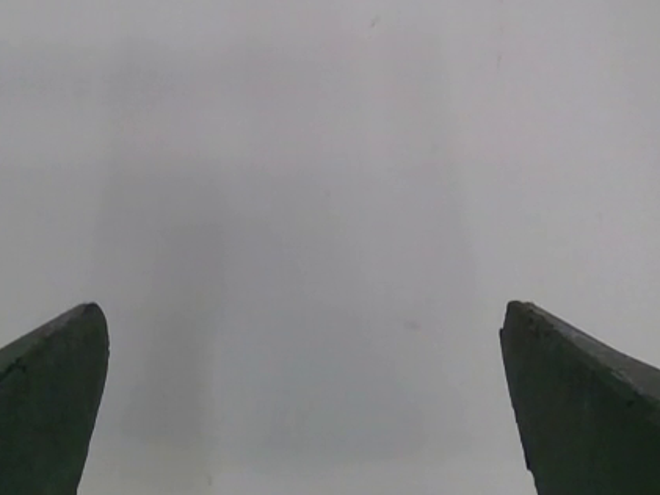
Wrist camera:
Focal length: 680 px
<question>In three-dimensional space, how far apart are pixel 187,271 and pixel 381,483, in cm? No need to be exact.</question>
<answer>About 11 cm.</answer>
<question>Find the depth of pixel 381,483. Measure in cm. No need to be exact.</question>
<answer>About 23 cm.</answer>
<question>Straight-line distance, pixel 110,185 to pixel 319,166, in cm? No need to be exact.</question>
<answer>About 9 cm.</answer>
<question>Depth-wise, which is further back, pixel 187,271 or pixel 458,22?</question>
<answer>Pixel 458,22.</answer>
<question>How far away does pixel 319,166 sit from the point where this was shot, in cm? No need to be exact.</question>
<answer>About 29 cm.</answer>
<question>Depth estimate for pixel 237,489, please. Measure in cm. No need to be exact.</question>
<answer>About 23 cm.</answer>
